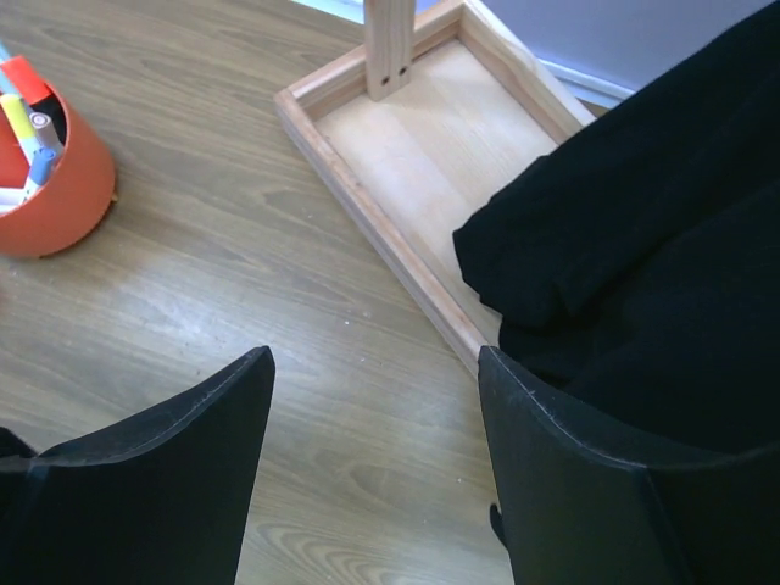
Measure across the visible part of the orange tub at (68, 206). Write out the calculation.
Real size: about 12.6 cm
Edges: (35, 256), (89, 126)
Apparent size = sqrt((89 - 35)^2 + (256 - 126)^2) = 141 px
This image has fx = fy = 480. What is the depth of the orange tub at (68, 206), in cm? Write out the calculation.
Distance from the camera = focal length * real size / apparent size = 480 * 12.6 / 141 = 42.9 cm
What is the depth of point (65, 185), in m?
0.394
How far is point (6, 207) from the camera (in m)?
0.385
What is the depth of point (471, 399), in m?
0.429
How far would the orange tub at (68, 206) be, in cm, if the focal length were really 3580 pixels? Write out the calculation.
Distance from the camera = focal length * real size / apparent size = 3580 * 12.6 / 141 = 319.9 cm
